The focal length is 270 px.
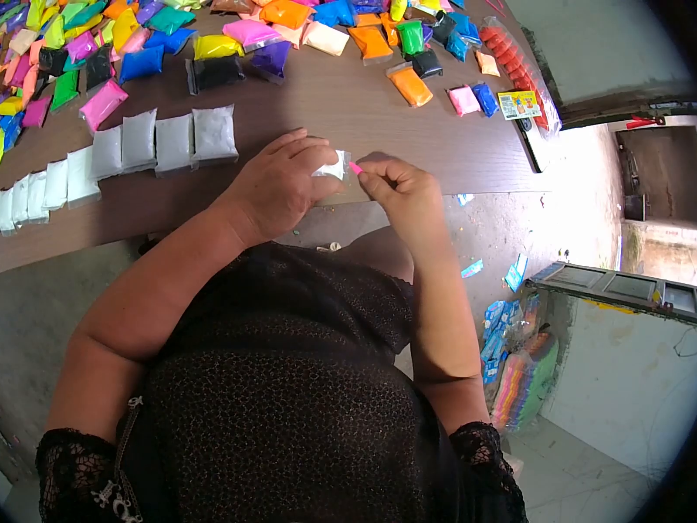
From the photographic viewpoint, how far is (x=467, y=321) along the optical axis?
0.997 feet

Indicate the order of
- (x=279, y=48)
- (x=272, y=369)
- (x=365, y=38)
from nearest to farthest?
(x=272, y=369) → (x=279, y=48) → (x=365, y=38)

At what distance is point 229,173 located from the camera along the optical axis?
0.269m

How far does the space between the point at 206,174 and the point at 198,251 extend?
3.90 inches

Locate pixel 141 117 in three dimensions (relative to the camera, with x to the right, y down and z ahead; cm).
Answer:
(-22.8, -16.2, 20.0)

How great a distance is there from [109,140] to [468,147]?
0.518 metres

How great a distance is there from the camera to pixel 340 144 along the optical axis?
308 mm

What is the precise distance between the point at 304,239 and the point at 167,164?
73.6 cm

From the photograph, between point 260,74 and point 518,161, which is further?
point 518,161

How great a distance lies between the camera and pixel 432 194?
274 millimetres

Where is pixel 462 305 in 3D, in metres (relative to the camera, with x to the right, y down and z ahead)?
(0.139, 0.053, 0.302)

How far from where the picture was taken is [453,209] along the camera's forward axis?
3.902 ft

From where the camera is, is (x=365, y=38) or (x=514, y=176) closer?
(x=365, y=38)

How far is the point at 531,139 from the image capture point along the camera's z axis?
1.459ft

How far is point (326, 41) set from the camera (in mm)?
265

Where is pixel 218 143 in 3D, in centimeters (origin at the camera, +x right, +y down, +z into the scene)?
(-13.6, -12.6, 24.1)

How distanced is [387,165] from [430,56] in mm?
233

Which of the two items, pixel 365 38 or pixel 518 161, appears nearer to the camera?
pixel 365 38

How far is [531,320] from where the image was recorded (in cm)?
140.4

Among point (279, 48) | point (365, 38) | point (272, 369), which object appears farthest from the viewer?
point (365, 38)

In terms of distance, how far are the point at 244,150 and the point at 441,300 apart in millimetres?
284

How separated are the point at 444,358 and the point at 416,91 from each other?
364 mm

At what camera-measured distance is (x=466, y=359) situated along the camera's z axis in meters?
0.303
